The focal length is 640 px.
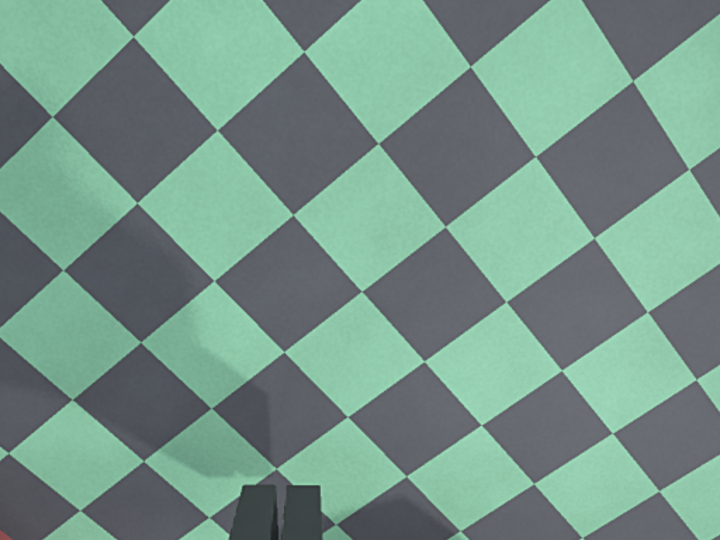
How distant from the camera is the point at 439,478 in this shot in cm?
14.8

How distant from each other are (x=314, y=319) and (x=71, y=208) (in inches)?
2.05

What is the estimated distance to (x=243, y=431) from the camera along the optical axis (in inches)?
5.53

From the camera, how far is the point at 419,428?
0.469 ft

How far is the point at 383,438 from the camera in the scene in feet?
0.47

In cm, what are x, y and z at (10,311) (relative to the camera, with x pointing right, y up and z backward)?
(-7.1, -0.8, -12.7)

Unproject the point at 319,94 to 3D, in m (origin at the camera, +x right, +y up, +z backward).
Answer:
(-0.007, 0.032, -0.117)

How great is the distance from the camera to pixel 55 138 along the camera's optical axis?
0.382 feet

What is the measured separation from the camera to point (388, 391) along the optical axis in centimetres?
13.9

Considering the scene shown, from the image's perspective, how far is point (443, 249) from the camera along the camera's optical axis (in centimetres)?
12.9

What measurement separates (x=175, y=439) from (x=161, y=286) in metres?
0.04

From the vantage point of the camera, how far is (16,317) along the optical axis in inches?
5.03

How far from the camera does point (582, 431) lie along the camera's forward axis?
0.478 feet

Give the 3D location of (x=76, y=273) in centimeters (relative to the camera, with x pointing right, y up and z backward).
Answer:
(-5.6, -0.1, -12.5)

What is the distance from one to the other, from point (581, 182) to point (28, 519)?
14.2cm
